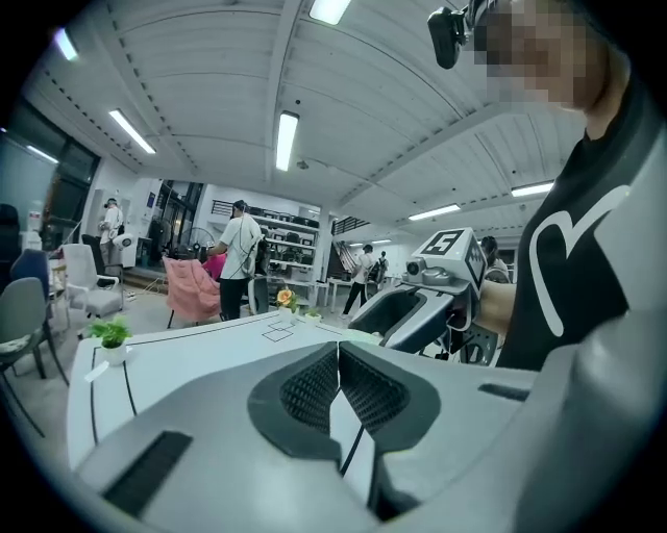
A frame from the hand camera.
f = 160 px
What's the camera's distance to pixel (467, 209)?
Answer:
Roughly 2913 mm.
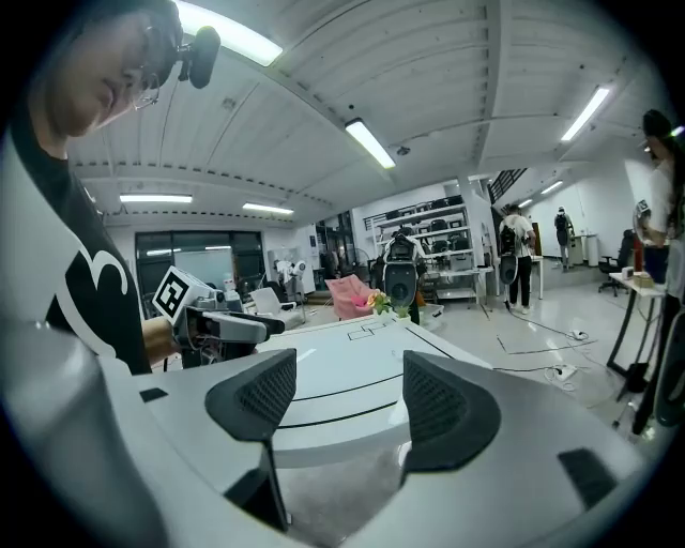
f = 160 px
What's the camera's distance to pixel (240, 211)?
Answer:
Roughly 3851 mm.
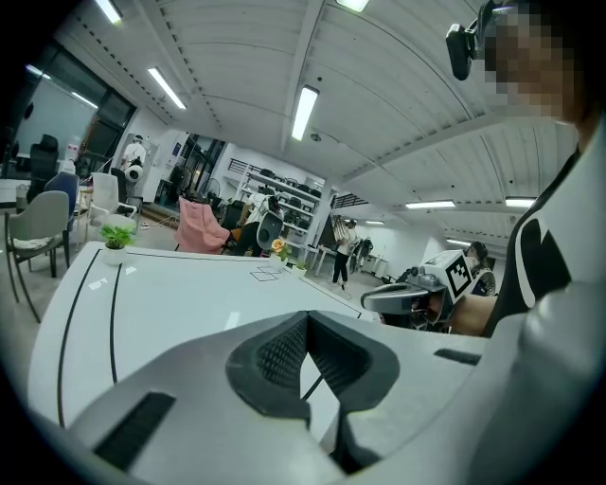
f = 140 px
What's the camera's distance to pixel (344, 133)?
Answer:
Roughly 2233 mm.
